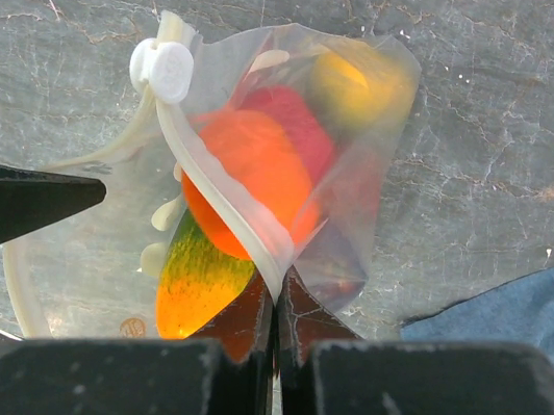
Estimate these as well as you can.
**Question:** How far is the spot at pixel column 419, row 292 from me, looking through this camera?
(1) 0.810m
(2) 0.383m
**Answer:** (2) 0.383m

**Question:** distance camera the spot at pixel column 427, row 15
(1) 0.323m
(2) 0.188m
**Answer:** (1) 0.323m

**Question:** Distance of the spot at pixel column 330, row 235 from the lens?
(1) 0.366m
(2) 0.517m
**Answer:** (1) 0.366m

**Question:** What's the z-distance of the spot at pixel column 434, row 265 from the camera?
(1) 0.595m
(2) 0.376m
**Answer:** (2) 0.376m

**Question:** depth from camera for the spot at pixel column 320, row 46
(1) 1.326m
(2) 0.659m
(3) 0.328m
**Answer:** (3) 0.328m

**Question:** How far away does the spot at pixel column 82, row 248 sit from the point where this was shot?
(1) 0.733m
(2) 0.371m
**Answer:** (2) 0.371m

